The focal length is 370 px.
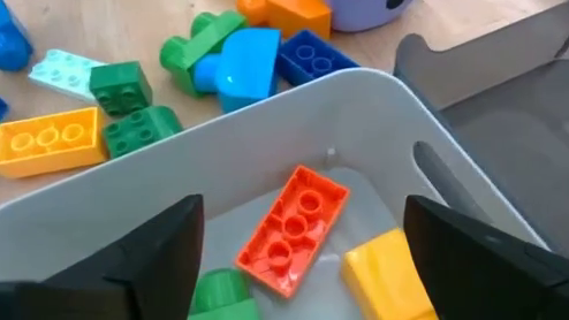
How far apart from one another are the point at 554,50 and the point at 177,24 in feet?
0.937

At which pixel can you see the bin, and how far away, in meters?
[385, 121], 0.184 meters

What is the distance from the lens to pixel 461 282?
8.2 cm

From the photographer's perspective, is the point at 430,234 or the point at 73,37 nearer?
the point at 430,234

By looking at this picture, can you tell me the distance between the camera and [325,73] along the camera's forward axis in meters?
0.251

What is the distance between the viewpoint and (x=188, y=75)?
9.67 inches

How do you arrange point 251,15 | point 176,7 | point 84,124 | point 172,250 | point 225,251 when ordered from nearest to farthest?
point 172,250 < point 225,251 < point 84,124 < point 251,15 < point 176,7

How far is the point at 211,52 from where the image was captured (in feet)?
0.826

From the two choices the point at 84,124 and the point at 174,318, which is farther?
the point at 84,124

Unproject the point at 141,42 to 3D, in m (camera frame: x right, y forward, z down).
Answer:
(-0.119, 0.298, -0.097)

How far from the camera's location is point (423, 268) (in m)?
0.097

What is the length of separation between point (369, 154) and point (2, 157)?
8.78 inches

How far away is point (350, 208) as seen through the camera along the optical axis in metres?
0.223

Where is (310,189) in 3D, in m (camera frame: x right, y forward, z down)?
(0.014, 0.209, 0.016)

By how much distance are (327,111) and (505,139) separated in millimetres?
134

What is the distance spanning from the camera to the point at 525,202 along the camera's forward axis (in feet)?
0.734

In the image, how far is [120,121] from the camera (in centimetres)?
23.4

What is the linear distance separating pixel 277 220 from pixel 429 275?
10.9 cm
